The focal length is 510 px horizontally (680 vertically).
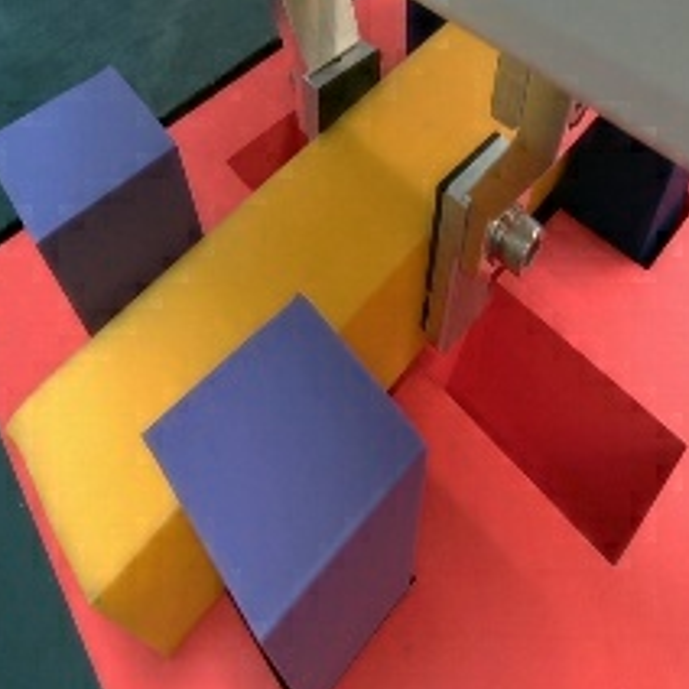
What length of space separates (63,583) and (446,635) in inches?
3.65

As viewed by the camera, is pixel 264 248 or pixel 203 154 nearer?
pixel 264 248

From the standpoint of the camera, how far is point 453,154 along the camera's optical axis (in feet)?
0.407

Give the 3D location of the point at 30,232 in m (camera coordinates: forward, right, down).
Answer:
(0.100, -0.060, -0.016)

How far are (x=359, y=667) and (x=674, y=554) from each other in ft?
0.248

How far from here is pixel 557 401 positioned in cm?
15.8

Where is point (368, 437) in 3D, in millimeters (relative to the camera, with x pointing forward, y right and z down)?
(71, 3, 10)

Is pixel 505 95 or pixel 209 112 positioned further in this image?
pixel 209 112

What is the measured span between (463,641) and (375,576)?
41mm

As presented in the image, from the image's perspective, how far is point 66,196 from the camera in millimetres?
104

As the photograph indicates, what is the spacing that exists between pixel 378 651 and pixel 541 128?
88mm

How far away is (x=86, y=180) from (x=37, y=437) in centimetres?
4.0

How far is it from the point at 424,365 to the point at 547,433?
4.4cm

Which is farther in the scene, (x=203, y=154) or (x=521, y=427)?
(x=203, y=154)

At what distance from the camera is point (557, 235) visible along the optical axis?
16.3 centimetres

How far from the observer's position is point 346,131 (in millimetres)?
129

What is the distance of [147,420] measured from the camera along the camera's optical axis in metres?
0.094

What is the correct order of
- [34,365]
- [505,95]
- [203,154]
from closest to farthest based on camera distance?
[505,95] < [34,365] < [203,154]

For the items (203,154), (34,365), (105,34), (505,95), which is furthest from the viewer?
(105,34)

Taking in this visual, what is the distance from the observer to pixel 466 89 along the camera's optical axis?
13.5 cm

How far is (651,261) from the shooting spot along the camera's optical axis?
0.527 ft

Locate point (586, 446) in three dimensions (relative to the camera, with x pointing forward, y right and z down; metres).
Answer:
(0.155, 0.076, 0.024)

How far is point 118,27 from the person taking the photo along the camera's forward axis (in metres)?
0.292
